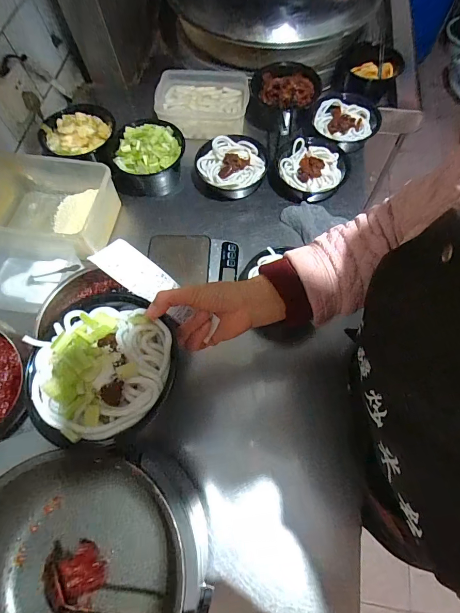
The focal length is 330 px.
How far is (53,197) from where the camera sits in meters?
0.824

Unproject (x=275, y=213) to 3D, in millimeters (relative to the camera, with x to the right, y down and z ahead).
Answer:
(108, -216, 776)

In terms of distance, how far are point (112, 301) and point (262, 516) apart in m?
0.427

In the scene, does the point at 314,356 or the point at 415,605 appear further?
the point at 415,605

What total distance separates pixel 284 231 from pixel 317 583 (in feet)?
2.104

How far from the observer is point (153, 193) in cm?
81.1

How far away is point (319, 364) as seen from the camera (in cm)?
63.9

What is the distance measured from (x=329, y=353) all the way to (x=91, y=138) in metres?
0.714

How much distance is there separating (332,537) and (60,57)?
1287 millimetres

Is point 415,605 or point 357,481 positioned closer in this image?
point 357,481

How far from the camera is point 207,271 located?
0.698 meters

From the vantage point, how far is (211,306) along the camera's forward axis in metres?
0.388

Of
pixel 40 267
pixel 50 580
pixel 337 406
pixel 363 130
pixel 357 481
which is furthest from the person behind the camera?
pixel 363 130

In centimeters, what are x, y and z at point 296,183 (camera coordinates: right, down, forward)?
(15.2, -28.2, 76.2)

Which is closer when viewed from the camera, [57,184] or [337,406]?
[337,406]

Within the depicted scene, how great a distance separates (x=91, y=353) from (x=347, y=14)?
1106mm

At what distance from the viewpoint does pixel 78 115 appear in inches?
30.85

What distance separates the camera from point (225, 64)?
3.365ft

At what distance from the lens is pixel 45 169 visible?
762 millimetres

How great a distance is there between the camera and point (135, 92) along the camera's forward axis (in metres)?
1.051

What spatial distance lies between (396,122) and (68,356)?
42.38 inches

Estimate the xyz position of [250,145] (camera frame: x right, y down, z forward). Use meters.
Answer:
(0.049, -0.385, 0.799)

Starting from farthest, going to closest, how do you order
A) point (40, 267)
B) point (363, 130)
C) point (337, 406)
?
1. point (363, 130)
2. point (40, 267)
3. point (337, 406)
